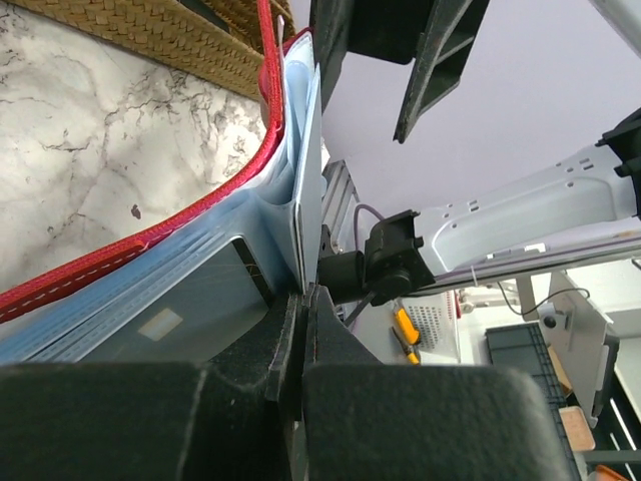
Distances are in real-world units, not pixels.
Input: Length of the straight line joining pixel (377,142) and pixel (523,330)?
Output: approx. 238 centimeters
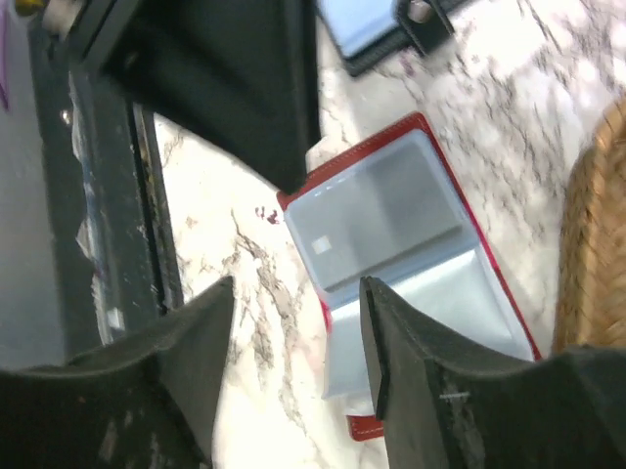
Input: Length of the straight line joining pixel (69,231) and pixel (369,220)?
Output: approx. 30 centimeters
